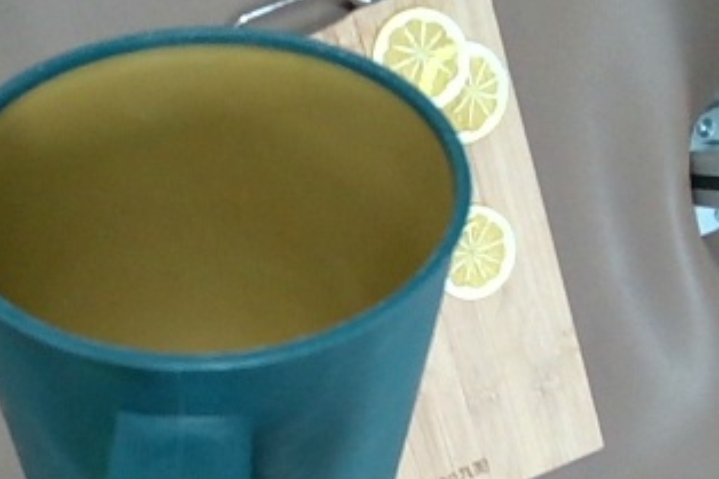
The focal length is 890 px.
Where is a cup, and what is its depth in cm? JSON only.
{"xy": [200, 225], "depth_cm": 18.4}
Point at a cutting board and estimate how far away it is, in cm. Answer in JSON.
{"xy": [504, 409], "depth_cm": 59.3}
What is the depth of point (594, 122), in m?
0.565
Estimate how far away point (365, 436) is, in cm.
13.2
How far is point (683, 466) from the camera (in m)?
0.642
